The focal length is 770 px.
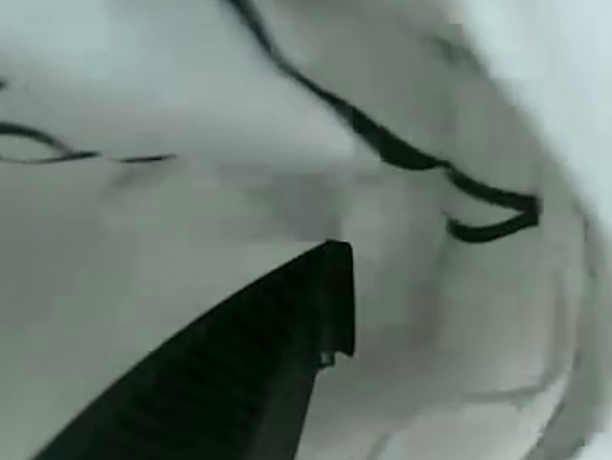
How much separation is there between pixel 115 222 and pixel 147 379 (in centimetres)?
4.5

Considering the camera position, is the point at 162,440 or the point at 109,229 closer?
the point at 162,440

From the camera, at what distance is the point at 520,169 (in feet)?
0.42

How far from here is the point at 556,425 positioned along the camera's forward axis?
0.467 feet

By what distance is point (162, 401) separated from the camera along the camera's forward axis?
0.10m

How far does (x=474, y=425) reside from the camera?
0.14 meters

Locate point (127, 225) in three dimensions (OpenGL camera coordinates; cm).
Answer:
(-3.1, 0.1, -13.9)

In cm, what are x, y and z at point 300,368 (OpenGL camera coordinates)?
(-0.1, -2.0, -11.6)

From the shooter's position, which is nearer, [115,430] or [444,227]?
[115,430]

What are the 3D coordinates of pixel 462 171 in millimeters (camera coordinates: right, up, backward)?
(27, 10, -130)

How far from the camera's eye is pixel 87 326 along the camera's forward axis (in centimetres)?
14.4

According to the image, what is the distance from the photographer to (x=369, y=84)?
12.6 cm

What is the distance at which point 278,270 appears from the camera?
4.92 inches

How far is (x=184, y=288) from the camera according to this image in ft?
0.46

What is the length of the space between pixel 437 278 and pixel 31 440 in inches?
3.11

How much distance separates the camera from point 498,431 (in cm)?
14.4

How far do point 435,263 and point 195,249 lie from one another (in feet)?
0.14

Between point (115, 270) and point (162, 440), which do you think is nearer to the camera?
point (162, 440)

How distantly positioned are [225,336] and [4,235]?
2.04 inches

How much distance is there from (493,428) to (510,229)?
39 mm

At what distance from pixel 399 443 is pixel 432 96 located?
2.57 inches
